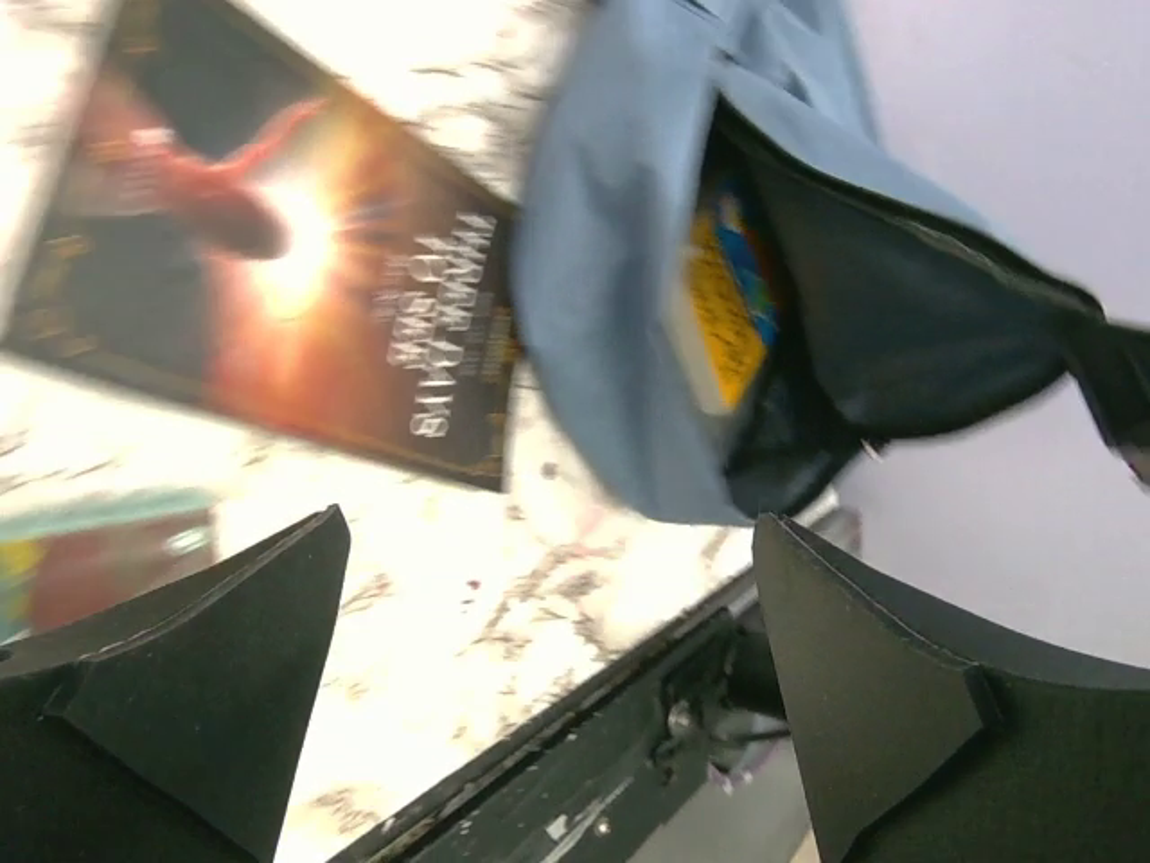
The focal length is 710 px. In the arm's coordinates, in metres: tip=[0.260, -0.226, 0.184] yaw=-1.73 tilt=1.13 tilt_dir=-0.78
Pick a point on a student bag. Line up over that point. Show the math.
Student bag: at (602, 270)
Going straight down, the gripper lands at: (204, 479)
Offset right in the picture ≈ 0.164 m
Offset up in the picture ≈ 0.093 m
Picture right, in the arm's axes = (cos(yaw), sin(yaw)) = (cos(-1.73), sin(-1.73)) = (-0.159, -0.987)
Picture up, in the arm's axes = (-sin(yaw), cos(yaw)) = (0.987, -0.159)
Move = offset right × picture right + offset up × picture up = 0.164 × (-0.159, -0.987) + 0.093 × (0.987, -0.159) = (0.066, -0.177) m
Goal = tip + move = (0.260, -0.226) + (0.066, -0.177) = (0.326, -0.403) m
Distance to move = √(0.066² + (-0.177)²) = 0.189 m
Lined up before the move (within 0.02 m)? 0.189 ≥ 0.02, so no
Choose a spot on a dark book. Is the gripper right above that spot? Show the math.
Dark book: at (288, 270)
Going straight down, the gripper lands at: (204, 479)
Offset right in the picture ≈ 0.028 m
Offset up in the picture ≈ 0.078 m
Picture right, in the arm's axes = (cos(yaw), sin(yaw)) = (cos(-1.73), sin(-1.73)) = (-0.159, -0.987)
Picture up, in the arm's axes = (-sin(yaw), cos(yaw)) = (0.987, -0.159)
Move = offset right × picture right + offset up × picture up = 0.028 × (-0.159, -0.987) + 0.078 × (0.987, -0.159) = (0.073, -0.040) m
Goal = tip + move = (0.260, -0.226) + (0.073, -0.040) = (0.333, -0.266) m
Distance to move = √(0.073² + (-0.040)²) = 0.083 m
Lined up (within 0.02 m)? 0.083 ≥ 0.02, so no
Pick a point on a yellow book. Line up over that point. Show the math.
Yellow book: at (719, 324)
Going straight down, the gripper lands at: (204, 479)
Offset right in the picture ≈ 0.305 m
Offset up in the picture ≈ 0.080 m
Picture right, in the arm's axes = (cos(yaw), sin(yaw)) = (cos(-1.73), sin(-1.73)) = (-0.159, -0.987)
Picture up, in the arm's axes = (-sin(yaw), cos(yaw)) = (0.987, -0.159)
Move = offset right × picture right + offset up × picture up = 0.305 × (-0.159, -0.987) + 0.080 × (0.987, -0.159) = (0.030, -0.314) m
Goal = tip + move = (0.260, -0.226) + (0.030, -0.314) = (0.290, -0.540) m
Distance to move = √(0.030² + (-0.314)²) = 0.315 m
Lined up before the move (within 0.02 m)? 0.315 ≥ 0.02, so no
